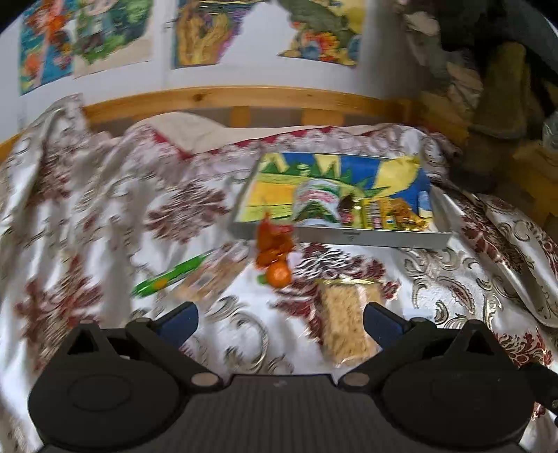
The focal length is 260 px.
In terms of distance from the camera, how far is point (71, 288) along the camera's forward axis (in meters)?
0.241

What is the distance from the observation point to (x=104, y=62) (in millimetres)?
451

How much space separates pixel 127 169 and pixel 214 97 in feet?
0.927

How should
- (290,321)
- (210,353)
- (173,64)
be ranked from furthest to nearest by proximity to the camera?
(173,64), (290,321), (210,353)

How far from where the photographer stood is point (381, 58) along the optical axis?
23.83 inches

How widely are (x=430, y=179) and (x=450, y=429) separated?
55.8 centimetres

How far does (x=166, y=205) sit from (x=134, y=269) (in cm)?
17.9

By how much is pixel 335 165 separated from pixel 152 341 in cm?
53.5

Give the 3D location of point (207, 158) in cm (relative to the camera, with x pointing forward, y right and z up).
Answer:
(56.3, -17.3, 19.5)

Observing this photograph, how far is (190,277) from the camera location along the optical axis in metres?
0.295

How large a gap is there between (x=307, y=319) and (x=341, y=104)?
23.68 inches

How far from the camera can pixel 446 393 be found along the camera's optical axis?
46mm

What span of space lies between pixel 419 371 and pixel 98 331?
0.347ft

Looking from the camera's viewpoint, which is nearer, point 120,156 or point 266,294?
point 266,294

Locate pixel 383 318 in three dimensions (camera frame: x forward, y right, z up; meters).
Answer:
(0.111, 0.048, -0.036)

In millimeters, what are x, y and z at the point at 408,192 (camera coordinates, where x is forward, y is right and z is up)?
(475, 258, 101)

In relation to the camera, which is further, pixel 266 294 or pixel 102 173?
pixel 102 173

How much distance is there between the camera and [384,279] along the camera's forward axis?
1.050ft

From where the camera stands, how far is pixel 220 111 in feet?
1.919

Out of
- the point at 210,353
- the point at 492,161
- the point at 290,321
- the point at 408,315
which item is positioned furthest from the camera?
the point at 492,161

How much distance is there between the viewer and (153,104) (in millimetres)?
530

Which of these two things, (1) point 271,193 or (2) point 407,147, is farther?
(2) point 407,147

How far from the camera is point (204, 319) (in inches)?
10.54
